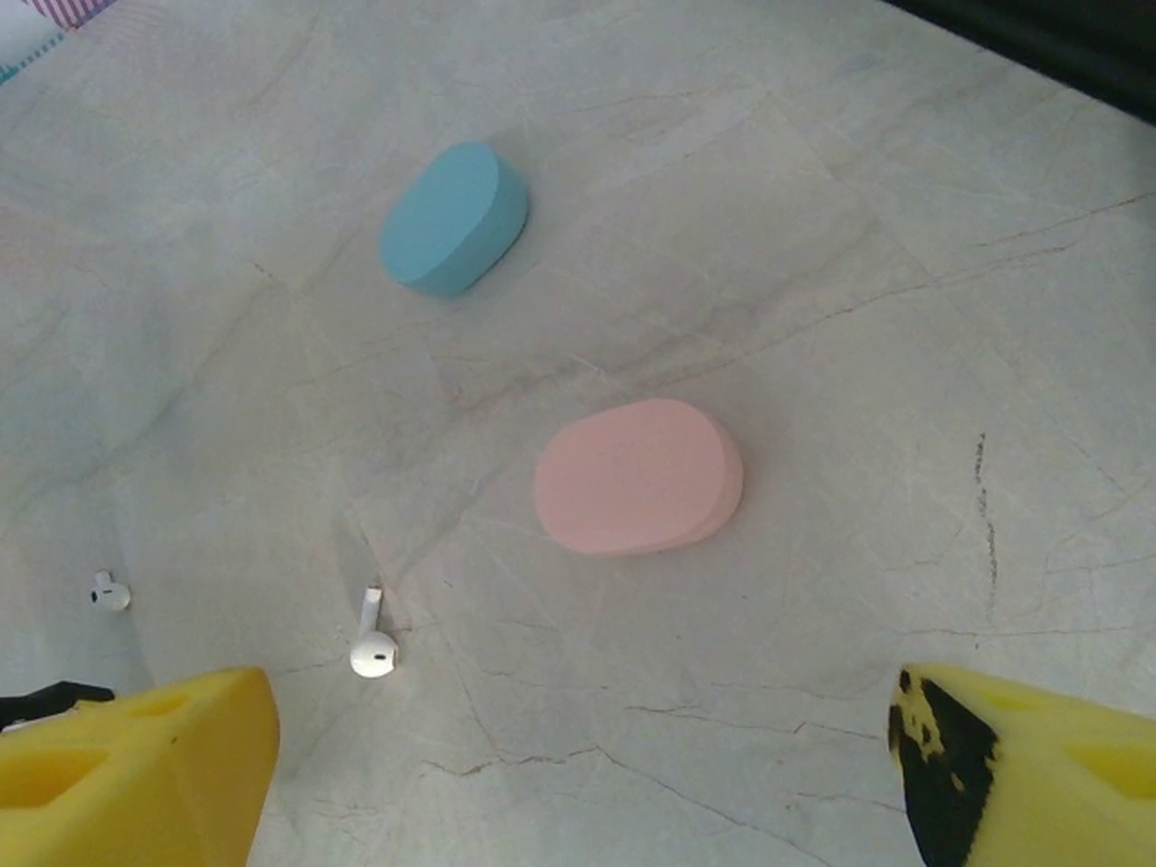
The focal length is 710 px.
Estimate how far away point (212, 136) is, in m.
0.397
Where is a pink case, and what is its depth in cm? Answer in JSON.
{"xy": [636, 474], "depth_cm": 19.6}
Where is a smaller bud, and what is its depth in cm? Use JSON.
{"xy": [109, 589], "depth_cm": 34.1}
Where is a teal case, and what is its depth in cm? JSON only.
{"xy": [454, 217], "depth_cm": 25.1}
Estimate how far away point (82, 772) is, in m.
0.069
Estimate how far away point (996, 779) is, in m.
0.071
